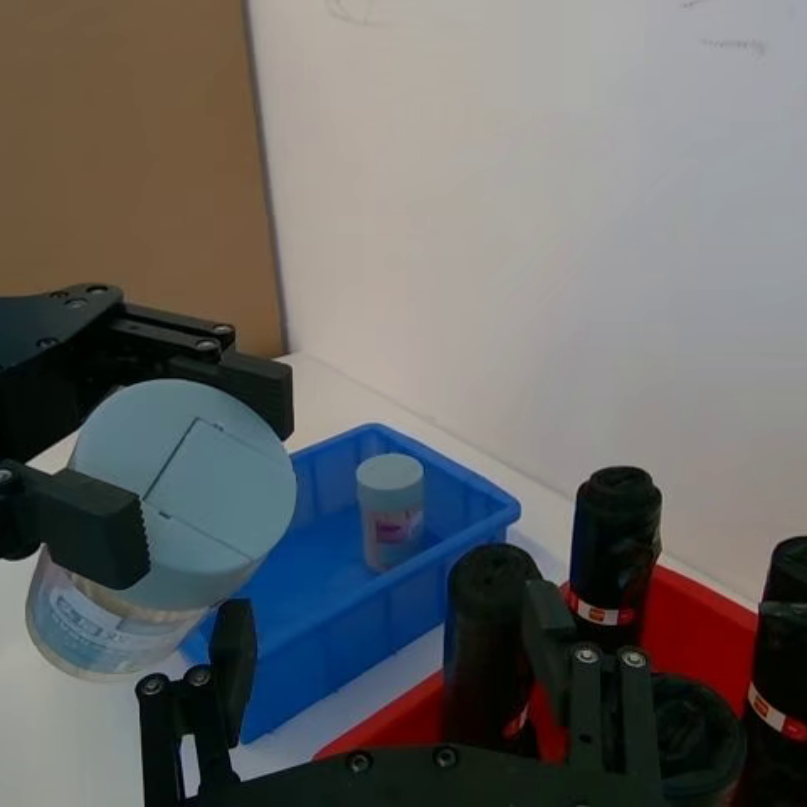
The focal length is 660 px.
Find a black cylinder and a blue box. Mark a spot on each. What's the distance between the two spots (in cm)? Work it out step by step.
Black cylinder: at (619, 503), depth ≈ 31.3 cm
Blue box: at (332, 617), depth ≈ 38.1 cm
Gap across the image ≈ 15.9 cm
Depth gap = 38.1 - 31.3 = 6.8 cm
Distance = sqrt(gap across the image^2 + depth gap^2) = sqrt(15.9^2 + 6.8^2) = 17.3 cm
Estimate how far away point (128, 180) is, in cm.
75.0
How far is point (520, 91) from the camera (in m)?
0.491
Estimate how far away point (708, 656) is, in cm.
37.7
